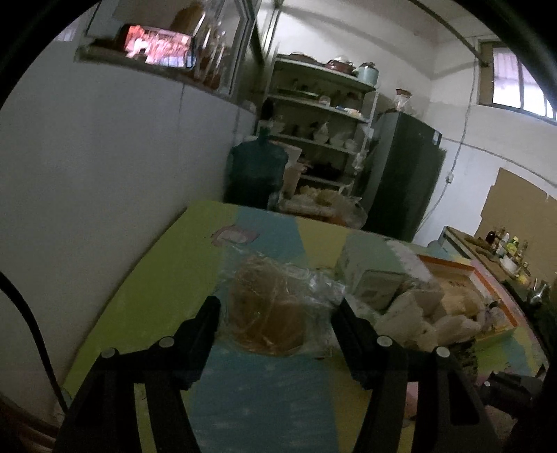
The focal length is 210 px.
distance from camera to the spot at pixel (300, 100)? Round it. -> Around 157 centimetres
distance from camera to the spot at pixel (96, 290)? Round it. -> Around 18 centimetres
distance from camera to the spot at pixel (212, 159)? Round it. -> Around 62 centimetres
